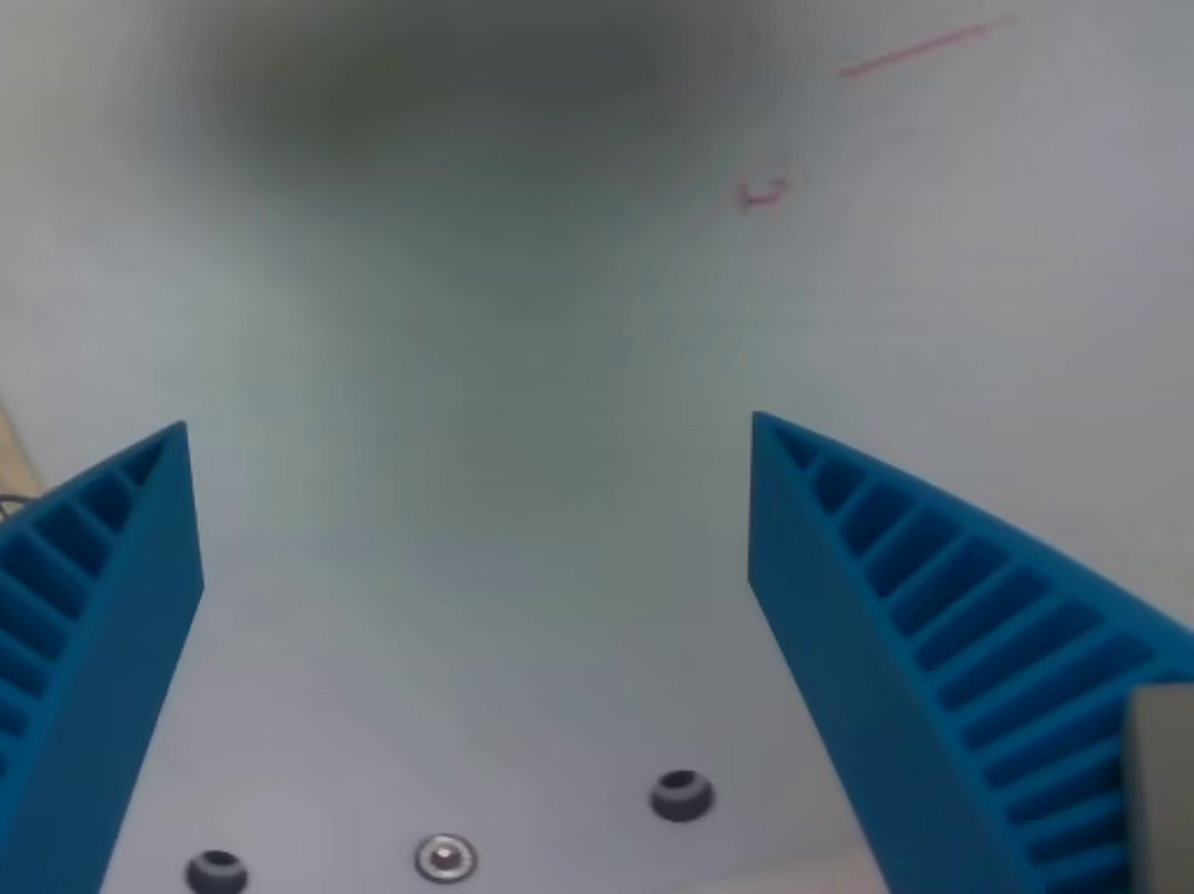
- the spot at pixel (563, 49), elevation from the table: 0cm
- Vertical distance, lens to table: 32cm
